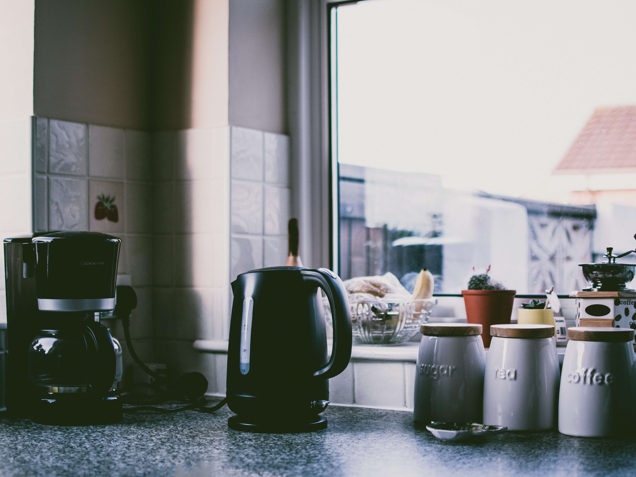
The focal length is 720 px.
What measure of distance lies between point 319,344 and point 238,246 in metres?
0.49

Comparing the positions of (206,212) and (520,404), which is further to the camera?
(206,212)

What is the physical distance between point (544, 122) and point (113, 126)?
98 cm

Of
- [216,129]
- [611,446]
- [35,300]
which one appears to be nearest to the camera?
[611,446]

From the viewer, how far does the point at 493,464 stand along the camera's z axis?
3.31ft

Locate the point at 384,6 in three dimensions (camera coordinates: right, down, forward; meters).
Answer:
(0.16, -0.57, 1.78)

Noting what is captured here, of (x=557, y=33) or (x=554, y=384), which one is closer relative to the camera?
(x=554, y=384)

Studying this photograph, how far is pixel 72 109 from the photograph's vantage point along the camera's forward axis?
5.10 feet

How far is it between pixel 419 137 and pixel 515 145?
23 cm

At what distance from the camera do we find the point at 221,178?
64.3 inches

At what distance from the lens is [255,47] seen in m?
1.72

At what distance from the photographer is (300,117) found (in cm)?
179

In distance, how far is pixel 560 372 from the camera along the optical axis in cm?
126

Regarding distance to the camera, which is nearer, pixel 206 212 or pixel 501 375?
pixel 501 375

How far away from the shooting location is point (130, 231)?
1.68 m

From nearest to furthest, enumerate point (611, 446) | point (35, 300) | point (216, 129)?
point (611, 446)
point (35, 300)
point (216, 129)

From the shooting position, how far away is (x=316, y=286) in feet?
3.97

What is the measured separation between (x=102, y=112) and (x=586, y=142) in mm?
1073

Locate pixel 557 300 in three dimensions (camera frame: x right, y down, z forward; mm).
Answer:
(468, 121, 1413)

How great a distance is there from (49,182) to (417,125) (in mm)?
848

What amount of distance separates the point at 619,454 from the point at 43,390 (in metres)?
0.96

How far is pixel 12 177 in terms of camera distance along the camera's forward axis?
58.8 inches

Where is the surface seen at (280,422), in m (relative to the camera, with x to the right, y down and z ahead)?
(-0.06, 0.31, 1.20)
